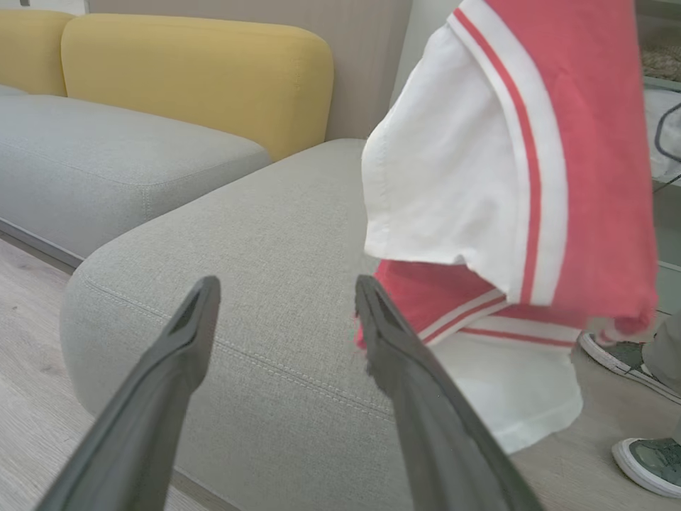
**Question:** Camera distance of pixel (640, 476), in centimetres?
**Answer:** 67.4 cm

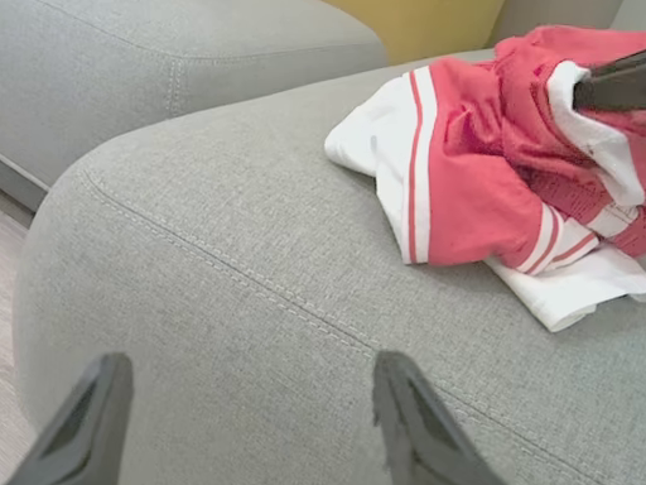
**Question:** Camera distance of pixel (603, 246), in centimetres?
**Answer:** 36.8 cm

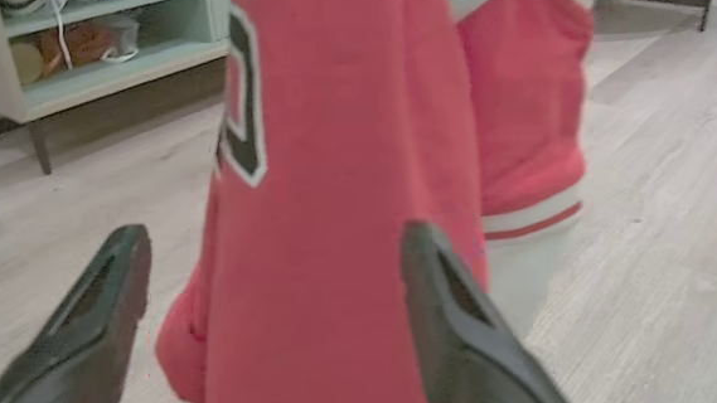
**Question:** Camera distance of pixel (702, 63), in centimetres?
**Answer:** 190.5 cm

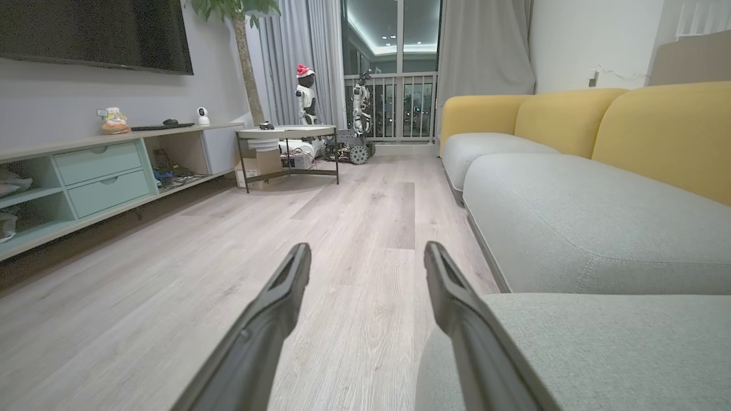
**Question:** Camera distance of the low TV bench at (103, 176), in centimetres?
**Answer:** 133.4 cm

